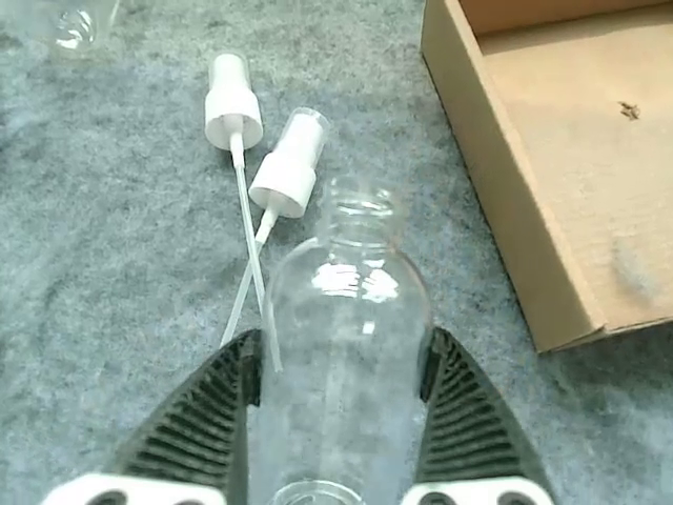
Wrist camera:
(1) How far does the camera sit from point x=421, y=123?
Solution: About 216 mm
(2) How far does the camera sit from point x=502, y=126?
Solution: About 167 mm
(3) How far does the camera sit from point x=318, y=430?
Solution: About 118 mm
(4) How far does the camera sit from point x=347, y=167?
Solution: About 207 mm
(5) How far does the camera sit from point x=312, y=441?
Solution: About 119 mm
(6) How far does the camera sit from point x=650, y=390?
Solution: About 176 mm
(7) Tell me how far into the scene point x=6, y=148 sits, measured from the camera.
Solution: About 206 mm
